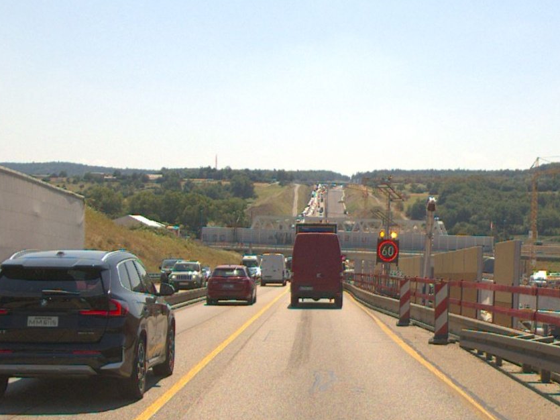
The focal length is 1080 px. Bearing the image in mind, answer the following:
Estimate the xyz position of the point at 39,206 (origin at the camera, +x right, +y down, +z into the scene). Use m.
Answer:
(-7.79, -0.08, 35.73)

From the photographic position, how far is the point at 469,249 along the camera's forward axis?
5681 cm

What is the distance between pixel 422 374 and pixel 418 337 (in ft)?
25.3

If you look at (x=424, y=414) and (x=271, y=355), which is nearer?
(x=424, y=414)

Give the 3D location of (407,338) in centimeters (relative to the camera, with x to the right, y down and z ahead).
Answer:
(268, 257, 2254)

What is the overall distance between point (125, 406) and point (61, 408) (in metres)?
0.66

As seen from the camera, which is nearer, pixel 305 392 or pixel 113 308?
pixel 113 308

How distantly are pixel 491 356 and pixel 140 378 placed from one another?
8030 mm

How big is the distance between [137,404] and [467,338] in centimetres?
1028

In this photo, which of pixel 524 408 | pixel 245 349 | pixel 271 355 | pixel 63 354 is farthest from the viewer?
pixel 245 349

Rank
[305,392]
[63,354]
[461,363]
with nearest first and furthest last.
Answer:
[63,354] < [305,392] < [461,363]

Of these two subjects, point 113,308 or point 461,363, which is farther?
point 461,363

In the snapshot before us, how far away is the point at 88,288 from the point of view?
436 inches

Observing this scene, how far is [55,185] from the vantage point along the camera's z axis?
37933 mm

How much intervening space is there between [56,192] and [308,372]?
2419 cm

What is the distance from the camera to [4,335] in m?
11.0

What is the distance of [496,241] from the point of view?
158ft

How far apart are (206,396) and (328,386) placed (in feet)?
5.85

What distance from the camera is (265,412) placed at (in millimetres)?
11201

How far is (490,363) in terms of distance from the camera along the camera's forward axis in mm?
16964

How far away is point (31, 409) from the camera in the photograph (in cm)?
1133

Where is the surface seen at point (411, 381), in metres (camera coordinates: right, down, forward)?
(1.76, 2.18, 14.32)

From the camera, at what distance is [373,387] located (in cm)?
1346
